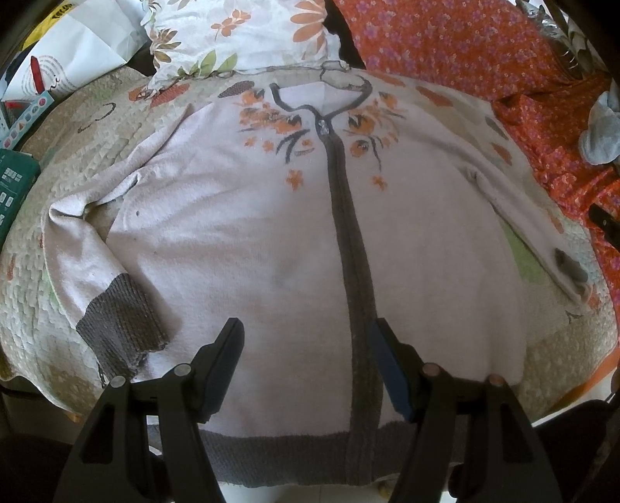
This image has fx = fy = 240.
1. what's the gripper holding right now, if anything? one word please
nothing
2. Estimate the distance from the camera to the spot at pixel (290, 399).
around 0.136 m
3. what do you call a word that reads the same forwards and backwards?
it's called a palindrome.
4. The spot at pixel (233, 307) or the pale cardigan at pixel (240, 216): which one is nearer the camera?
the spot at pixel (233, 307)
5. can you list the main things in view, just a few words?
cardigan, floral pillow, red floral fabric, patterned bedding, white bag, gripper jaws
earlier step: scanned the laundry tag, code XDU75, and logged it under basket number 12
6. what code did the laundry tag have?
the tag code was XDU75
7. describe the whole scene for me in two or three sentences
a pale cardigan with dark trim and orange flower decoration is spread out flat on patterned bedding. behind it there's a white floral pillow and some red floral fabric, with a white bag and a few other items off to the left. black gripper jaws show at the bottom of the view.
